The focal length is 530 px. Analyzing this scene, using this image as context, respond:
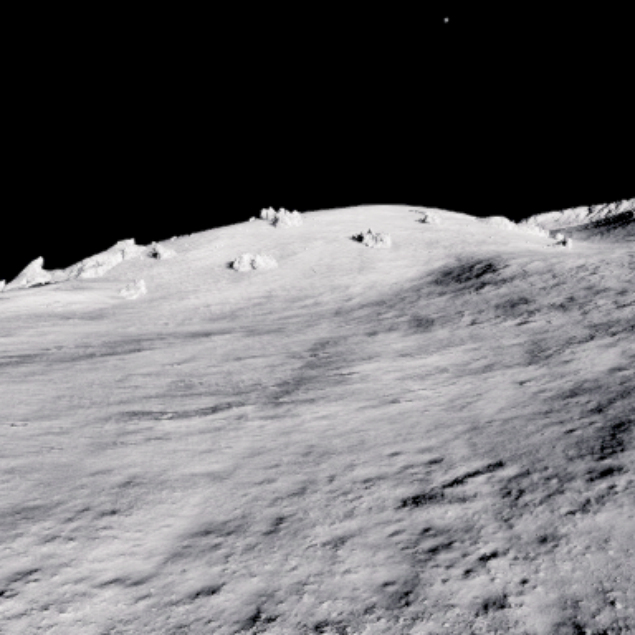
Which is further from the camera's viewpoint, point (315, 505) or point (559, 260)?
point (559, 260)

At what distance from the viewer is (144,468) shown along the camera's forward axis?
44.4 feet

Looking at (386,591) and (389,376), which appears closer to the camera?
(386,591)

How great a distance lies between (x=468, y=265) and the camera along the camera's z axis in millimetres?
74484

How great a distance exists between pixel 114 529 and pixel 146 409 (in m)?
8.58

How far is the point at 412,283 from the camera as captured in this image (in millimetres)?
70355

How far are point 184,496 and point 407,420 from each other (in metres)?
7.24

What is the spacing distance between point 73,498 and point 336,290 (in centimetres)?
5998

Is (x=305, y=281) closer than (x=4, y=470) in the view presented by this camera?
No

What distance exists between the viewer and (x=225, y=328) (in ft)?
152

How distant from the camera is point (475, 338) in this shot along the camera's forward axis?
29.0m

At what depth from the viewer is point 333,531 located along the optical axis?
10305mm

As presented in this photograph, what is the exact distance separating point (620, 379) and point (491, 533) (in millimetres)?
10818

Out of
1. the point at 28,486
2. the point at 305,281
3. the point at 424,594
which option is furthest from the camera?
the point at 305,281

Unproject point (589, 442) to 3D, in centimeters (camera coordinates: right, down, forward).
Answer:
(625, 279, 1350)

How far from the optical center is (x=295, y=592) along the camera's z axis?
28.0 ft

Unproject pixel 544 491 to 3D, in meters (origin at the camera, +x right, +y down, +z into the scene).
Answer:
(4.33, 3.28, 11.29)

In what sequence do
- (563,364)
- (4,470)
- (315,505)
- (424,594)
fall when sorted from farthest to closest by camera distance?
(563,364) > (4,470) > (315,505) > (424,594)

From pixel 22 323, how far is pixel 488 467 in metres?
52.0

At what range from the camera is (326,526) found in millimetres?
10507

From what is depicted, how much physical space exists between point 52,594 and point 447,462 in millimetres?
8568

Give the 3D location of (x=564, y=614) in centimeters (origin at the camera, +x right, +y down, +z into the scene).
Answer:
(314, 377, 780)

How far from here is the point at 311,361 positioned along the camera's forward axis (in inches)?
1070
